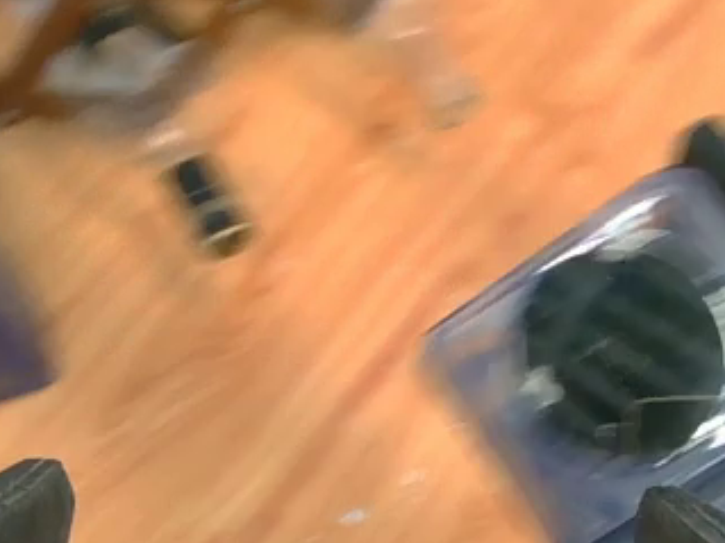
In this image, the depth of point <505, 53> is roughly sixty-seven centimetres.
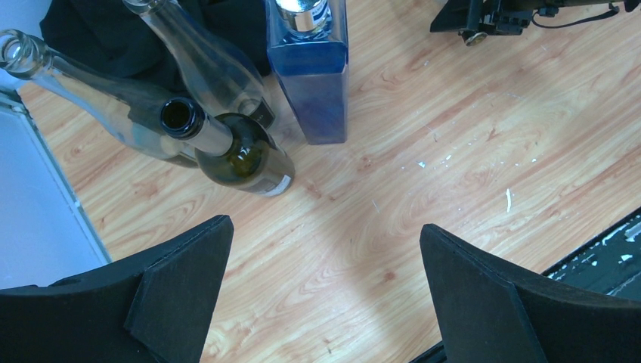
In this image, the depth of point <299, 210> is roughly fifty centimetres.
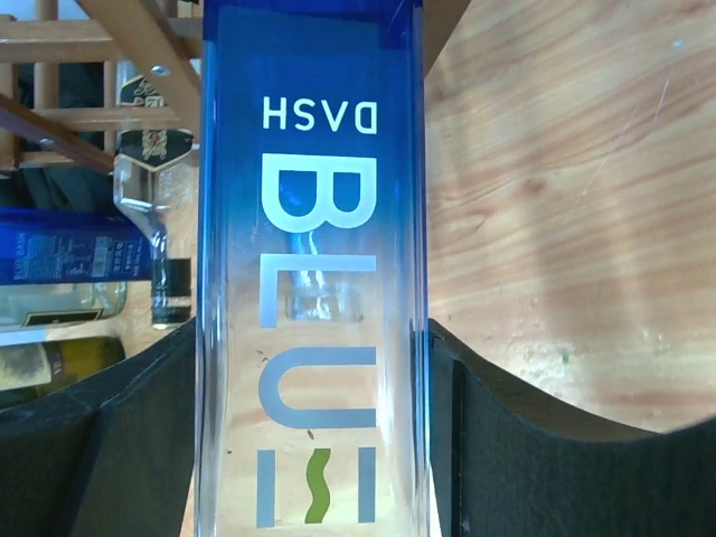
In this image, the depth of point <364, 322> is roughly twelve centimetres.
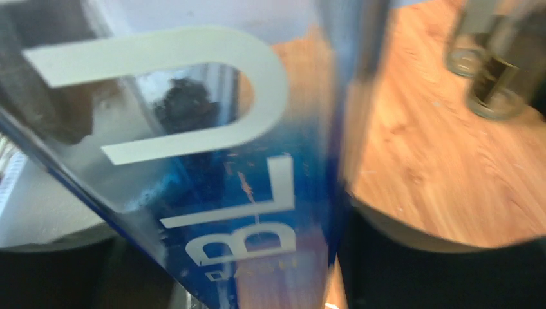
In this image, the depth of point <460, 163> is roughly forty centimetres.
